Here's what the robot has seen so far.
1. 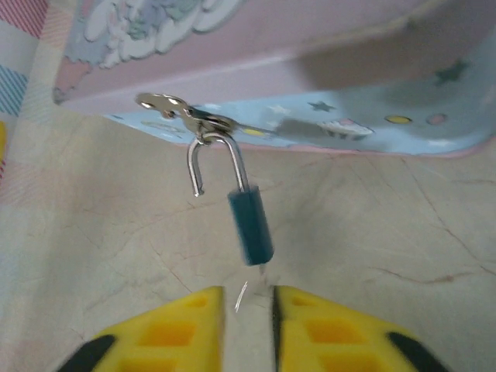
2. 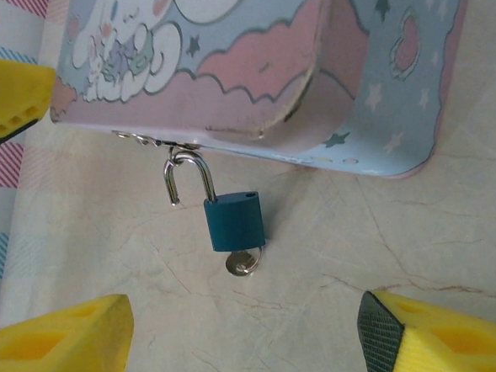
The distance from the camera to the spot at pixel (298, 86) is 58 mm.
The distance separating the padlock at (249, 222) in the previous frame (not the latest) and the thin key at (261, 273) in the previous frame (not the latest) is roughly 46 mm.
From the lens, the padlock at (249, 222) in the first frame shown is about 102 mm away.
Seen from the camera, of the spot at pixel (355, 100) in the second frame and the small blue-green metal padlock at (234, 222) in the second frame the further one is the small blue-green metal padlock at (234, 222) in the second frame.
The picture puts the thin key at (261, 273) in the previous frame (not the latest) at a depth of 139 mm.
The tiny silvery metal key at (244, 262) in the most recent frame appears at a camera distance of 162 mm.
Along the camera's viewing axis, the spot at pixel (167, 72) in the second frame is 90 mm out.
